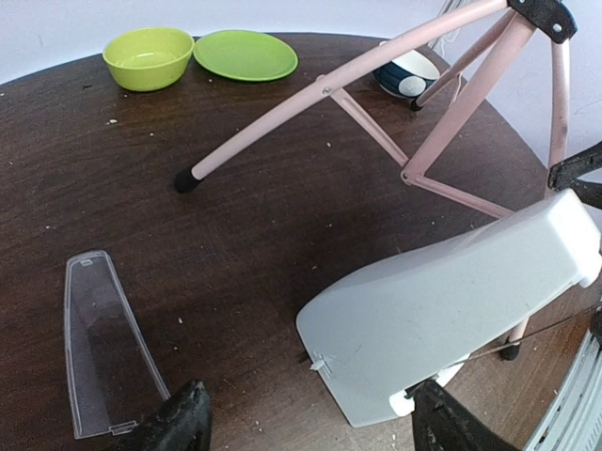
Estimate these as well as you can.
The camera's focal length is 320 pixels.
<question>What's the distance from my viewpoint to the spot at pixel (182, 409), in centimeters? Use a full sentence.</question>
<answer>The spot at pixel (182, 409) is at a depth of 7.4 centimeters.</answer>
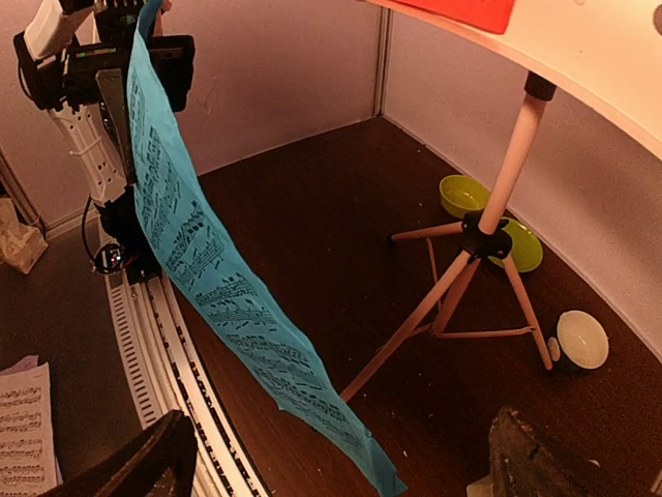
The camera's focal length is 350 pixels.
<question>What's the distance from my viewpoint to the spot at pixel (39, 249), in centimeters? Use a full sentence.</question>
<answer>The spot at pixel (39, 249) is at a depth of 60.6 centimeters.</answer>
